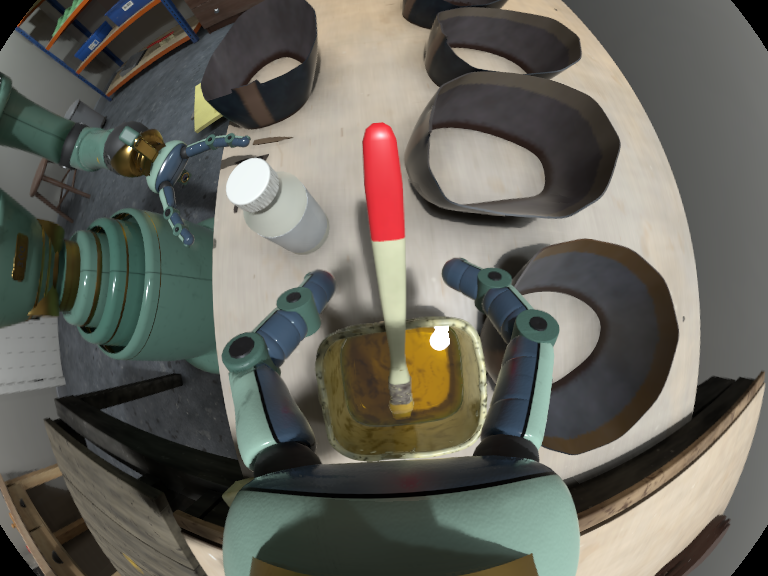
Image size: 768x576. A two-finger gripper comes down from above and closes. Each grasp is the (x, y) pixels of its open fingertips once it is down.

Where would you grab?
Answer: [[402, 175], [444, 164]]

